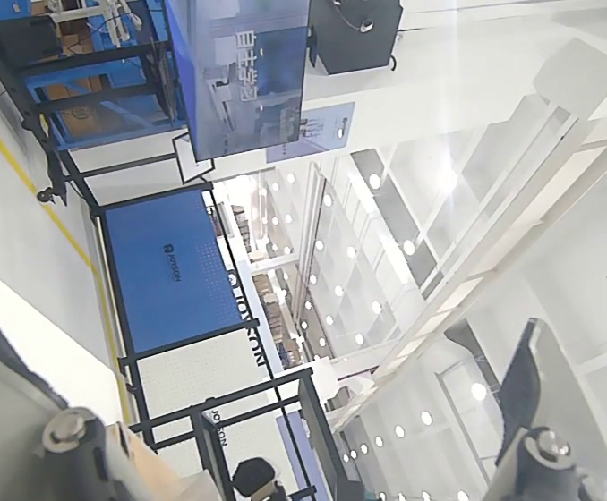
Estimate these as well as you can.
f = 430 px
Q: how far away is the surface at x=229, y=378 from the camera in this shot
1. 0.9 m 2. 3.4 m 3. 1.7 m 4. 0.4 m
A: 2
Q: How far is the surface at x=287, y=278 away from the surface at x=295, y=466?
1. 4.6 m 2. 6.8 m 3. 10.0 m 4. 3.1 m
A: 4
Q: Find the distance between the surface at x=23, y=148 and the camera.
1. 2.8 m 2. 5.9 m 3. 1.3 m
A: 1
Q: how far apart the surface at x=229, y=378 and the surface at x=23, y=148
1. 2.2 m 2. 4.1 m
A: 1
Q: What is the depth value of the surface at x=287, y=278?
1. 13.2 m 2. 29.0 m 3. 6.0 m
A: 3
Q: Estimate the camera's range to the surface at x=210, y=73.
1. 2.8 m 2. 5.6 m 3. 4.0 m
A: 1
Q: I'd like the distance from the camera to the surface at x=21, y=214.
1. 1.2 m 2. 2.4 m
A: 2
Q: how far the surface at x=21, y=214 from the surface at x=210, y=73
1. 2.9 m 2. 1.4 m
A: 2
